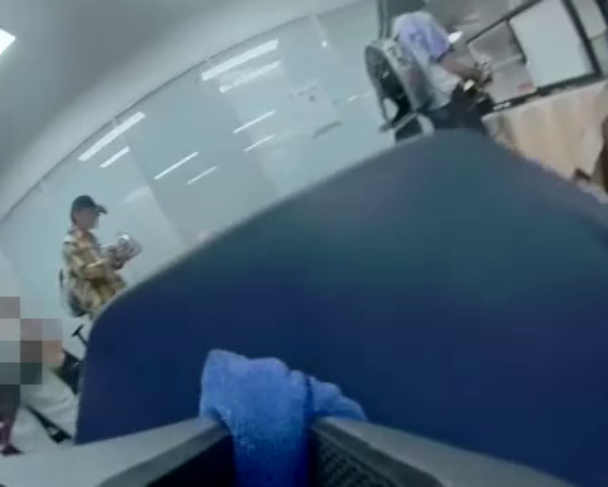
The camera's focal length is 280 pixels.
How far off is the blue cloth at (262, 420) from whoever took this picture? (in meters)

0.08

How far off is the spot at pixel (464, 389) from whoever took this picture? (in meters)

0.09

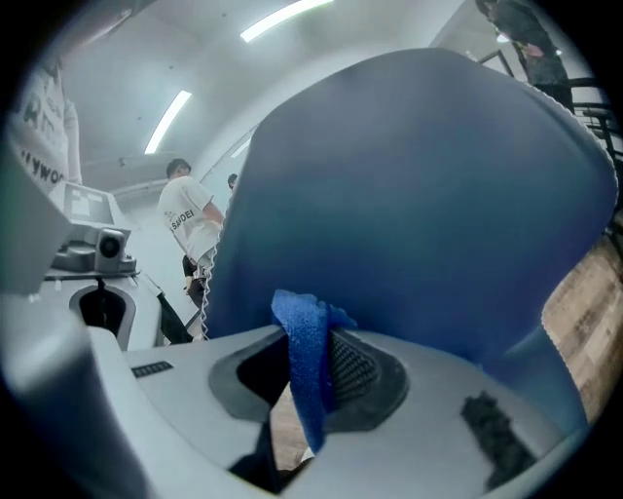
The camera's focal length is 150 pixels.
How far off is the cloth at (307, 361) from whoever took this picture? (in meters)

0.08

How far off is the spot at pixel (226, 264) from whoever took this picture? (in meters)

0.11

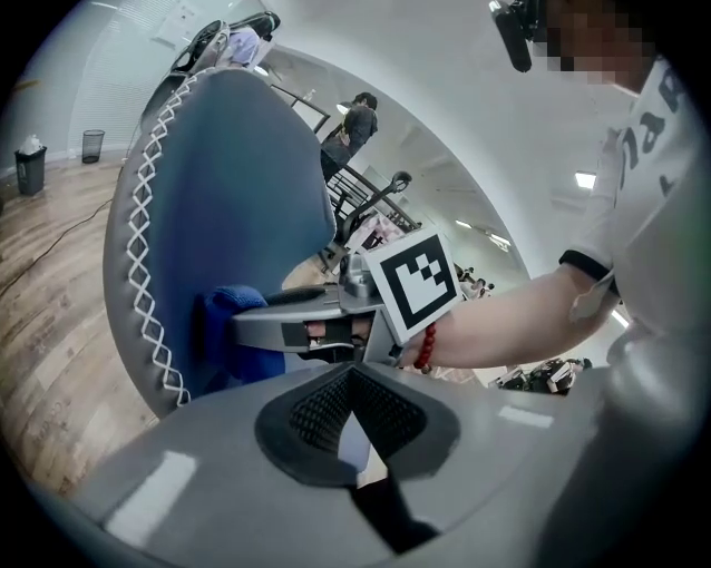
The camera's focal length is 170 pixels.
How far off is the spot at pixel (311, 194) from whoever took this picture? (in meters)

0.29

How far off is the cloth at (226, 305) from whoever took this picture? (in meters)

0.11

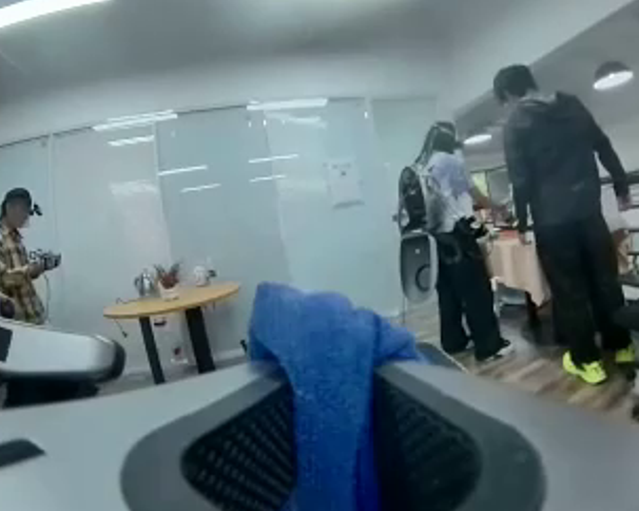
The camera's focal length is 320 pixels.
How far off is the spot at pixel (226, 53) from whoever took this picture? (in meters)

2.85

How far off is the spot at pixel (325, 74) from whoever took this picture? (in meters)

3.09

